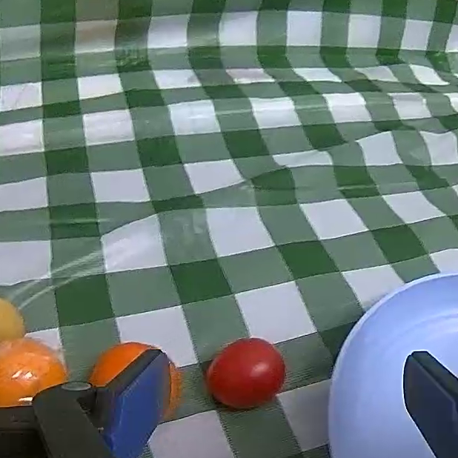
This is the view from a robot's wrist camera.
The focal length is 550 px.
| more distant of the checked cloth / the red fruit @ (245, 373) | the checked cloth |
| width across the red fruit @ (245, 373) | 3.4 cm |
